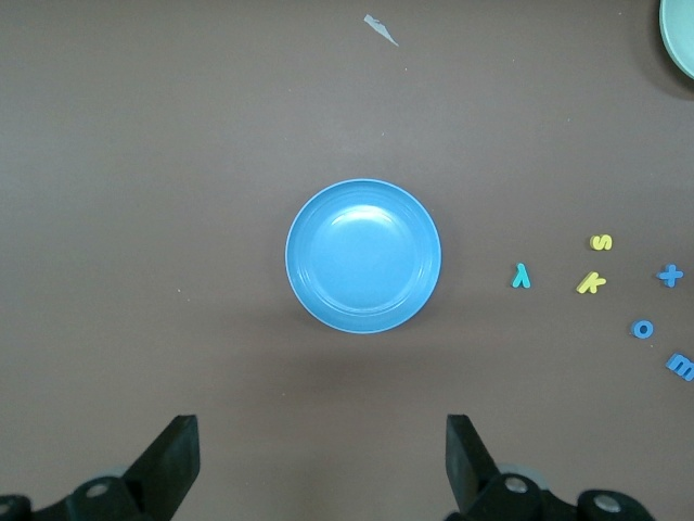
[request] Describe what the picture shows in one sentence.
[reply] A round blue plate sits on a grey-brown surface with small colourful letters and a plus sign to its right, part of a pale turquoise round dish in the top right corner, and two black gripper fingers at the bottom.
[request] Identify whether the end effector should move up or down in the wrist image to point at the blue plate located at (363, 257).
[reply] up
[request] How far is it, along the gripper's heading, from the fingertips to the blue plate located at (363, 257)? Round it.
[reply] around 39 cm
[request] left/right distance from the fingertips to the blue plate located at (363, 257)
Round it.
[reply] right by 3 cm
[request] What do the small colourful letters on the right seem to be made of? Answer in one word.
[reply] Plastic
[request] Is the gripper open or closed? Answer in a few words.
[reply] It is open.
